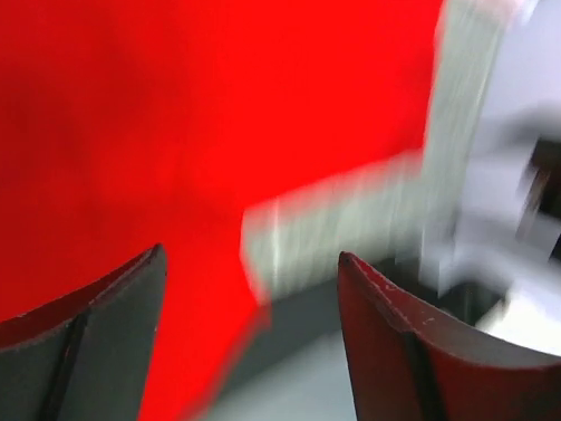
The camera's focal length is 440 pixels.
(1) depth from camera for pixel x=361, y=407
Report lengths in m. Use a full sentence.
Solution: Measured from the camera, pixel x=361, y=407 is 0.112m away.
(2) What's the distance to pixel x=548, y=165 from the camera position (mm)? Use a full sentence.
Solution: The range from the camera to pixel x=548, y=165 is 384mm.
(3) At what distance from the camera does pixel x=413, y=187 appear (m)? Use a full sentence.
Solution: Pixel x=413, y=187 appears at a camera distance of 0.616m.
